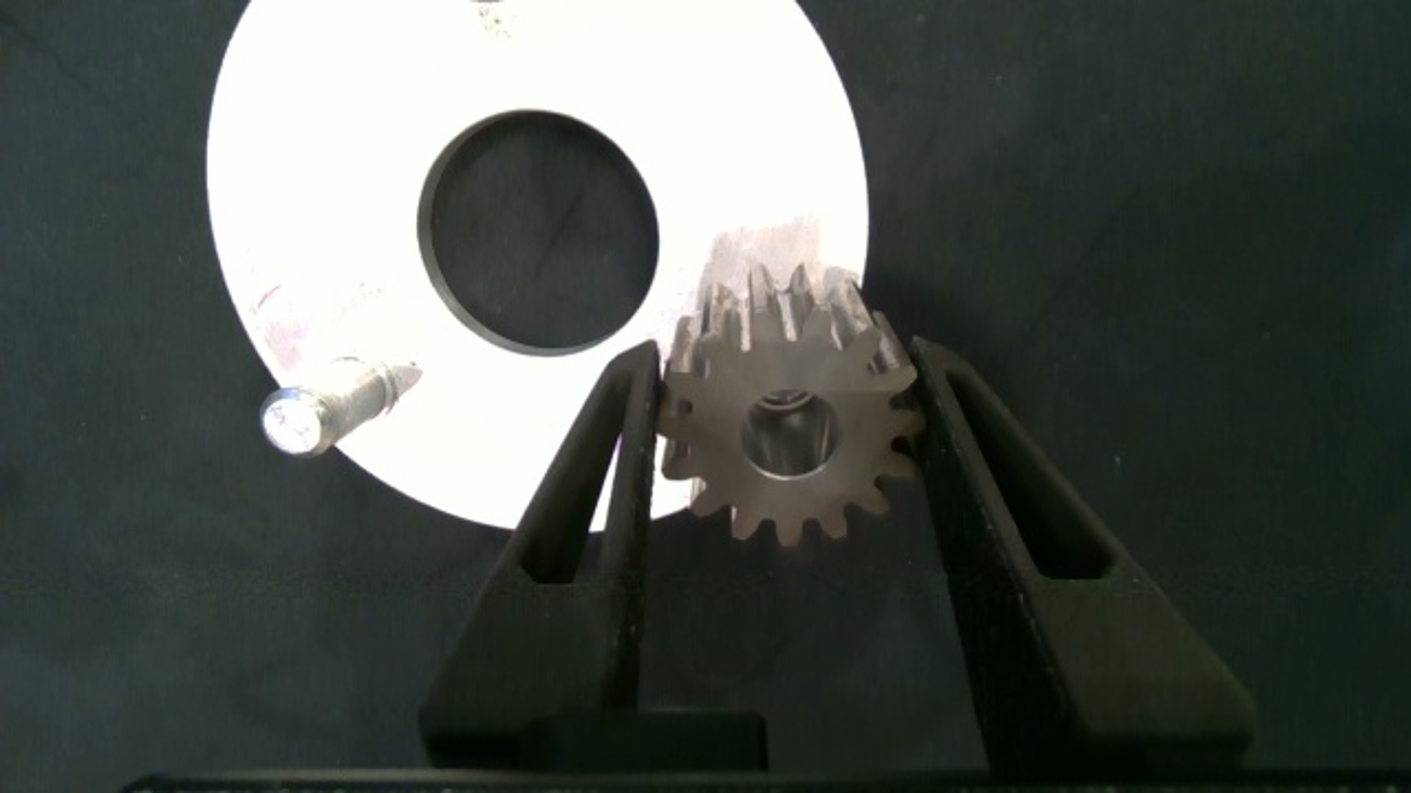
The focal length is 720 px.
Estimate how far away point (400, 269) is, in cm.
15.3
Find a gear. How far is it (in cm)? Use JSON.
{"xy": [790, 373], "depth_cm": 10.5}
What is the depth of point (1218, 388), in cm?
16.5
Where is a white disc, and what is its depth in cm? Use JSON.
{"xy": [360, 78], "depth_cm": 14.1}
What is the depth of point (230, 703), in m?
0.20
